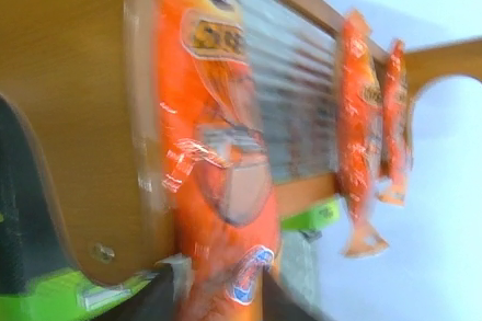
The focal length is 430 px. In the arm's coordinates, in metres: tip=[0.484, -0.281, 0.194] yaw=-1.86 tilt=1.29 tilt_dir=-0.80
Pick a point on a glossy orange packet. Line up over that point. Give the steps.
Glossy orange packet: pixel (359, 134)
Where the gripper would land: (215, 272)
Gap right in the picture: about 0.178 m
Gap up in the picture: about 0.100 m
Picture right, in the arm's axes = (cos(yaw), sin(yaw)) = (cos(-1.86), sin(-1.86)) = (-0.285, -0.958)
Picture up, in the arm's axes = (-sin(yaw), cos(yaw)) = (0.958, -0.285)
Move = gap right * picture right + gap up * picture up = 0.178 * (-0.285, -0.958) + 0.100 * (0.958, -0.285) = (0.045, -0.199) m
Goal = tip + move = (0.484, -0.281) + (0.045, -0.199) = (0.529, -0.480) m
Distance to move = sqrt(0.045^2 + (-0.199)^2) = 0.204 m
Lined up to begin with (within 0.02 m)? 0.204 >= 0.02, so no
